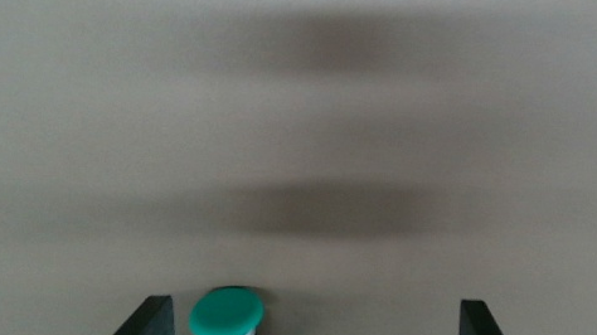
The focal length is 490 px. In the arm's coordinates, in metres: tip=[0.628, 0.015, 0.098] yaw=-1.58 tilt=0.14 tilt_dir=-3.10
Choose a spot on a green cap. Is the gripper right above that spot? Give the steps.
Green cap: at (228, 314)
Going straight down, the gripper lands at: (329, 198)
Gap right in the picture ≈ -0.053 m
Gap up in the picture ≈ -0.057 m
Picture right, in the arm's axes = (cos(yaw), sin(yaw)) = (cos(-1.58), sin(-1.58)) = (-0.009, -1.000)
Picture up, in the arm's axes = (-sin(yaw), cos(yaw)) = (1.000, -0.009)
Move = gap right · picture right + gap up · picture up = -0.053 · (-0.009, -1.000) + (-0.057) · (1.000, -0.009) = (-0.057, 0.054) m
Goal = tip + move = (0.628, 0.015) + (-0.057, 0.054) = (0.571, 0.069) m
Distance to move = √((-0.057)² + 0.054²) = 0.079 m
Lined up (within 0.02 m)? 0.079 ≥ 0.02, so no
